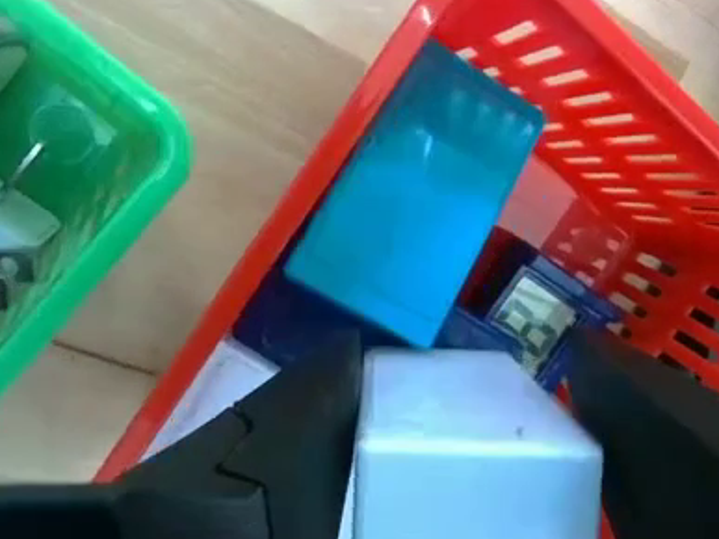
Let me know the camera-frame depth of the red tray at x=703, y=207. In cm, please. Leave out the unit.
13.6
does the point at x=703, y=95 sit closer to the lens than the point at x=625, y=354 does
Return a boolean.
False
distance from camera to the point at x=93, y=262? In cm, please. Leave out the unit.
9.8
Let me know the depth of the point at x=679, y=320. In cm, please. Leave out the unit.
15.4
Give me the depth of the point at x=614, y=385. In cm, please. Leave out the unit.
8.3
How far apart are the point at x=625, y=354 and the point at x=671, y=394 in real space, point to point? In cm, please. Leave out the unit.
1.5
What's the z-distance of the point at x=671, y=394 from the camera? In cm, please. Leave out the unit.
7.3
